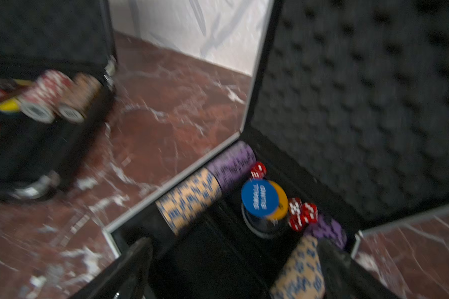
What lateral offset separates the black case located at 53,33 from the gripper's fingertips? No need to be exact.

Left 0.30 meters

What lateral offset separates the blue disc from the gripper's fingertips? No need to be exact.

Right 0.03 meters

The black case located at 53,33 — how far ahead of the fingertips along the approach axis? No need to be exact.

0.26 meters

Along the line the hand is pointing, how far ahead of the fingertips does the blue disc lie? No need to be exact.

0.11 meters

